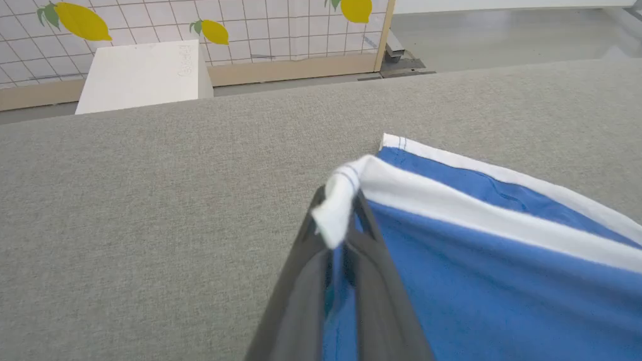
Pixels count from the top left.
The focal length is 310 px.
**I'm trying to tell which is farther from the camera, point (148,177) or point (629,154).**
point (629,154)

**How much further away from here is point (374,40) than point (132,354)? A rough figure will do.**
629 millimeters

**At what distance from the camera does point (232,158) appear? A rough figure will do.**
243 millimeters

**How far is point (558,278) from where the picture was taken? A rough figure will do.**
185 millimeters

